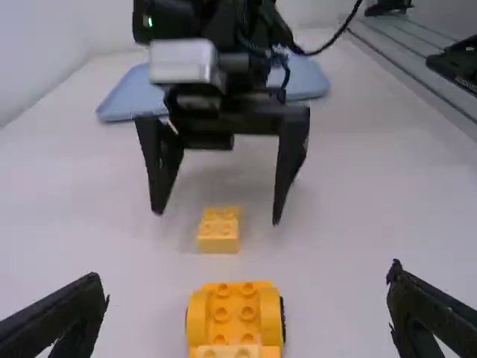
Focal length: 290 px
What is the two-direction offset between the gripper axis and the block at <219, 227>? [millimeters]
left by 22 mm and down by 68 mm

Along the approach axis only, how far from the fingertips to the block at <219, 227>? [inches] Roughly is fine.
5 in

